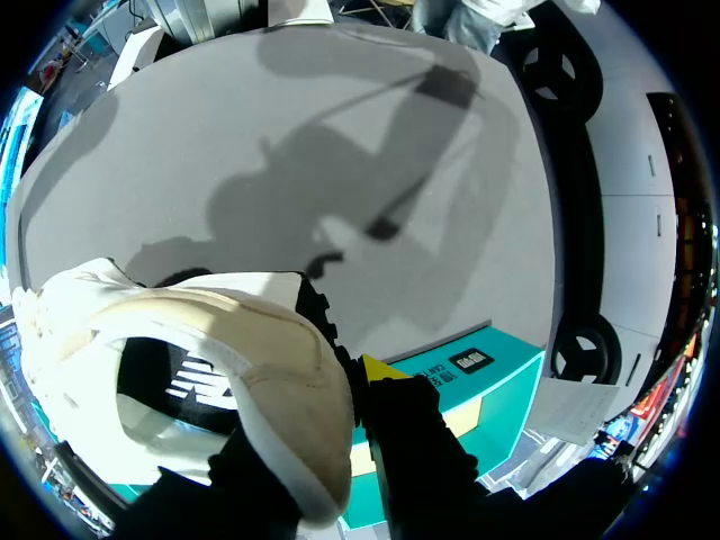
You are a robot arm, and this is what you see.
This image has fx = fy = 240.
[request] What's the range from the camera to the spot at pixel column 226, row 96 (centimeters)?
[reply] 24.6 cm
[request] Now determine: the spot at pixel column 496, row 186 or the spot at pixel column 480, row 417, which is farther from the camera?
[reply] The spot at pixel column 480, row 417
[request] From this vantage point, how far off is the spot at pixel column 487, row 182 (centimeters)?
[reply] 36.4 cm
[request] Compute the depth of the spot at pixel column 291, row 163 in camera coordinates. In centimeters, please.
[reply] 28.6 cm
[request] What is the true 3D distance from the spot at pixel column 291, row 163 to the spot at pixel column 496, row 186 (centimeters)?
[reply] 36.3 cm
